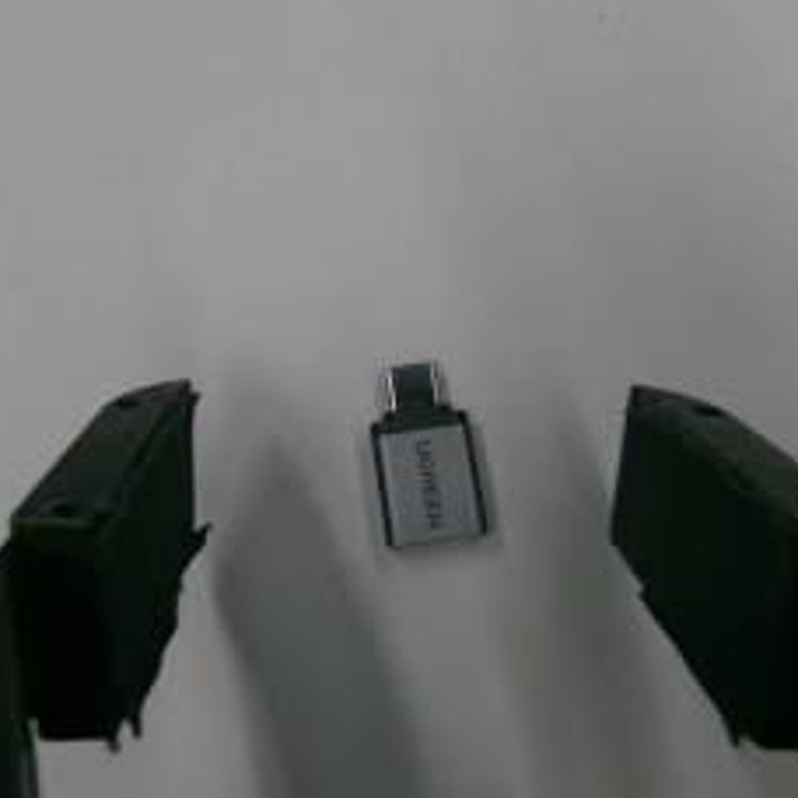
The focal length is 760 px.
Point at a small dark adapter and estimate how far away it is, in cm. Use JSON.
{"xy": [421, 432], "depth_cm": 11.3}
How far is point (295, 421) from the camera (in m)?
0.119
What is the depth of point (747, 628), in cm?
6.8
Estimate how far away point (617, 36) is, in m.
0.129
